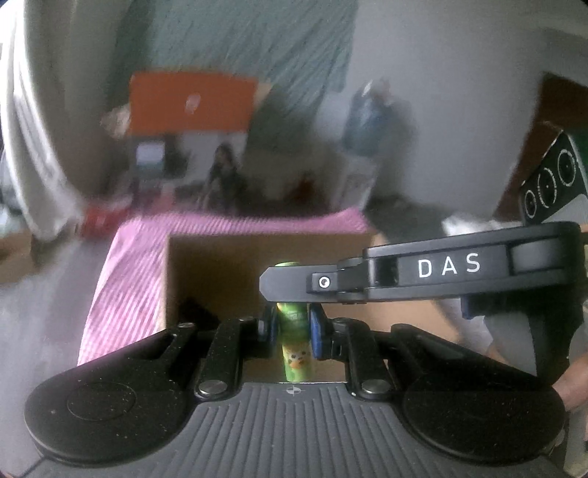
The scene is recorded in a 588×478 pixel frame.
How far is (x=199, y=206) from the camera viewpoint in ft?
3.392

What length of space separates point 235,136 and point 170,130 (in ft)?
0.774

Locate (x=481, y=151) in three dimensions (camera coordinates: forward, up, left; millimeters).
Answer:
(1973, 805, -1665)

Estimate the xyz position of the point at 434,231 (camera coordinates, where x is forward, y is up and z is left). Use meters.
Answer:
(1.842, 0.068, -1.012)

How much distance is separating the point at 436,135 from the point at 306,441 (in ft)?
7.270

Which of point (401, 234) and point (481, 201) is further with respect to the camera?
point (481, 201)

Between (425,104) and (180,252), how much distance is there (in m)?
1.952

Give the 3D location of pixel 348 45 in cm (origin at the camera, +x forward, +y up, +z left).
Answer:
(132.4, 116.5, -31.3)

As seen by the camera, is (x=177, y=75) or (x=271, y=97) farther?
(x=271, y=97)

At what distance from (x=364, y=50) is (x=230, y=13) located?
815 millimetres

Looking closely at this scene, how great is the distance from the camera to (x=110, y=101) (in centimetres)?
112.5

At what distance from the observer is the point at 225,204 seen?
107.5cm

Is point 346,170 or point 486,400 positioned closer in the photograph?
point 486,400

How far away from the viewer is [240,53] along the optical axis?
48.41 inches

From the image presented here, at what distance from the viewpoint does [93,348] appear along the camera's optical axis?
257 mm

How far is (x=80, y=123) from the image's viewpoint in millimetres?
811

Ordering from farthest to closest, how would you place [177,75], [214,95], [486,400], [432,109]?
1. [432,109]
2. [214,95]
3. [177,75]
4. [486,400]

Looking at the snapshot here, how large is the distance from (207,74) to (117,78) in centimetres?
85.1

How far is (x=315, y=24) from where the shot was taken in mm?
1208

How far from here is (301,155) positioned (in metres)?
1.694

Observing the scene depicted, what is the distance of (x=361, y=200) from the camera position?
1.744m

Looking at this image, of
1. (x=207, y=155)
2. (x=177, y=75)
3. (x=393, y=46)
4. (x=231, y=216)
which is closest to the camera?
(x=177, y=75)

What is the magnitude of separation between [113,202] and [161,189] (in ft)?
1.034
